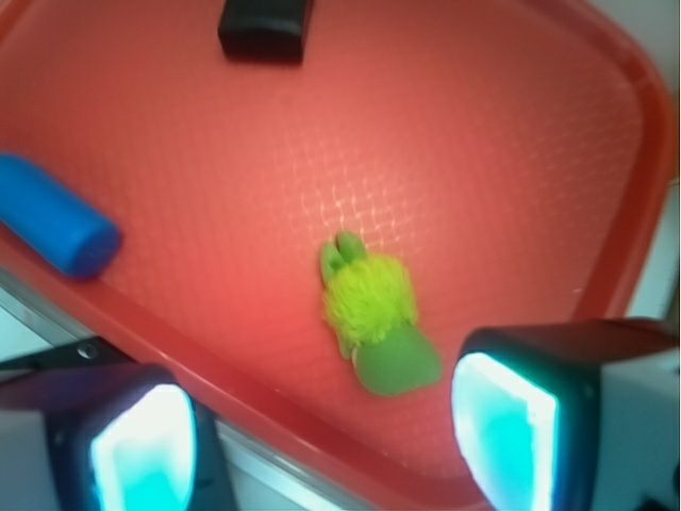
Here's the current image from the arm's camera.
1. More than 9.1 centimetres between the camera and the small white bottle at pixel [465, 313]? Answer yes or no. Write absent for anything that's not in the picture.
absent
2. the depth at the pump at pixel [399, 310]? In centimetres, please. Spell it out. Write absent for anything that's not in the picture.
absent
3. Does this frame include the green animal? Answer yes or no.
yes
